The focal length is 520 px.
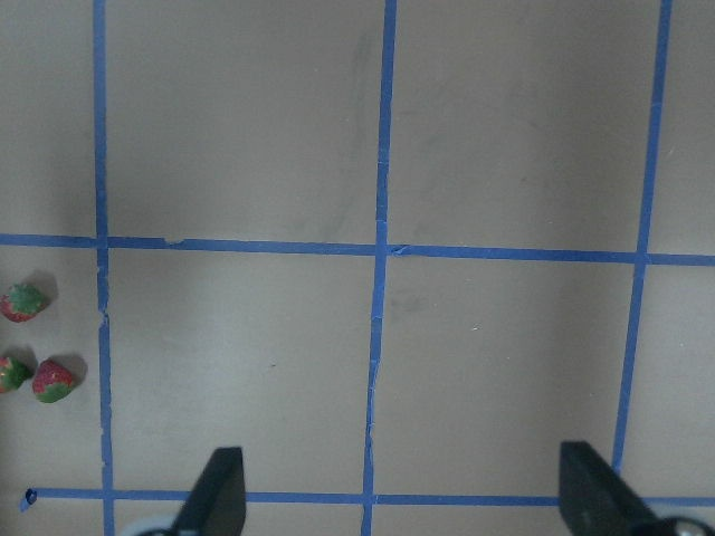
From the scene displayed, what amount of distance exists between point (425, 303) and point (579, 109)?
0.708ft

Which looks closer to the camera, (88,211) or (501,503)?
(88,211)

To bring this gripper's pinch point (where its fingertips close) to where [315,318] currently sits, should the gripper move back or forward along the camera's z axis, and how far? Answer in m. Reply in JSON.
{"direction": "forward", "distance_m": 0.308}

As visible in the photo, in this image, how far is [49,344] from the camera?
46.5cm

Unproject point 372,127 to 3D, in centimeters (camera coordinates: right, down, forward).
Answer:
(1.2, -12.3, 44.9)

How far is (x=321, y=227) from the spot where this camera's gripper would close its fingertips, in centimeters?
31.6

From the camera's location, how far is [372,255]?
18.22 inches

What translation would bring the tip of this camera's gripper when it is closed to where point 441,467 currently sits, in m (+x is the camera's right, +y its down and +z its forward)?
(0.066, 0.129, 0.330)

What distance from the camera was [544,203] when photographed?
46.1 cm

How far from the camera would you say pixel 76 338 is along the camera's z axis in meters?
0.465

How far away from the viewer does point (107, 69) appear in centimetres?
43.7

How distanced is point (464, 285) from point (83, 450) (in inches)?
15.05

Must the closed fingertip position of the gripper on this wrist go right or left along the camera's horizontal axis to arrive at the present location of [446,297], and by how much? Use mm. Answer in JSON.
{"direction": "right", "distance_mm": 67}

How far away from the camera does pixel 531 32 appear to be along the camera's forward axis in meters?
0.442

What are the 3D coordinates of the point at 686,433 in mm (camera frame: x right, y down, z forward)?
(313, 157, 493)

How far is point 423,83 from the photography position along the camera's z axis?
0.445 metres

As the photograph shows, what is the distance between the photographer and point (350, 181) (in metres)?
0.454

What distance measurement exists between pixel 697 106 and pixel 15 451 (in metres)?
0.690

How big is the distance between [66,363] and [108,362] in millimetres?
38

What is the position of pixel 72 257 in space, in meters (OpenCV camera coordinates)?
(-0.253, -0.011, 0.456)

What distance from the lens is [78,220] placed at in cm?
45.2

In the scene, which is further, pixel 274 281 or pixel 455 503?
pixel 455 503

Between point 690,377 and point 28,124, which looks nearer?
point 28,124

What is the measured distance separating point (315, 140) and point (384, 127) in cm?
6.1

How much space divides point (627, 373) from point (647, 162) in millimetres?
194
